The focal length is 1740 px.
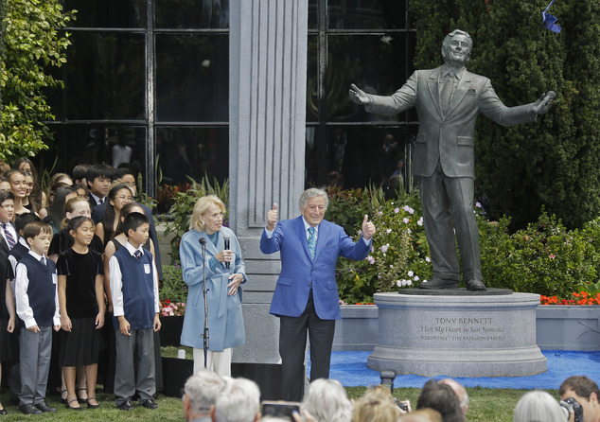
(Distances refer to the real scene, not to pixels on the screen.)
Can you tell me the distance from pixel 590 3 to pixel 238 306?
1093cm

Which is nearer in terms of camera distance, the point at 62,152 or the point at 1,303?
the point at 1,303

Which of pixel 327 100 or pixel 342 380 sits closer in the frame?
pixel 342 380

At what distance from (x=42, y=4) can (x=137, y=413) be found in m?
13.1

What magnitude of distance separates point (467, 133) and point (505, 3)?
621cm

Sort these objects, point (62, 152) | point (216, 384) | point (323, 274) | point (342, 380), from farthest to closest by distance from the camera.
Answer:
1. point (62, 152)
2. point (342, 380)
3. point (323, 274)
4. point (216, 384)

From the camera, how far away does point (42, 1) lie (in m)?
26.0

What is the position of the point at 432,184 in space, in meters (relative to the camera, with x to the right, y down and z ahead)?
(1.38, -0.27, 18.12)

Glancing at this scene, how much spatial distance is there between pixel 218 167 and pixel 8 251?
14.6 metres

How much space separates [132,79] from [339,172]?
12.3 feet

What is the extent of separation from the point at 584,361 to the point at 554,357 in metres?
0.61

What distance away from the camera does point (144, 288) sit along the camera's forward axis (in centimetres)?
1437

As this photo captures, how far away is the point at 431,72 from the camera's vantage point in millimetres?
18252

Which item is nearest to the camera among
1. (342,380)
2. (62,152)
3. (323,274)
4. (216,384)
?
(216,384)

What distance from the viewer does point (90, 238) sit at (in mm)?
14409

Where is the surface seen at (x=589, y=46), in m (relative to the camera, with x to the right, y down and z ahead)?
(3.87, -2.20, 23.31)

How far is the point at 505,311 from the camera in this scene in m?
17.7

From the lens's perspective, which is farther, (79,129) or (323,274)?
(79,129)

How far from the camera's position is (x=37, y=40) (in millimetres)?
25625

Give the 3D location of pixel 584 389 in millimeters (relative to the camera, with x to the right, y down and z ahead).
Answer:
(1436, 901, 8797)

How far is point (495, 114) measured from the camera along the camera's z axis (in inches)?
702

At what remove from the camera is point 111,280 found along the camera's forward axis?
46.6 feet

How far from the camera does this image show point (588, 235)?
76.0 ft
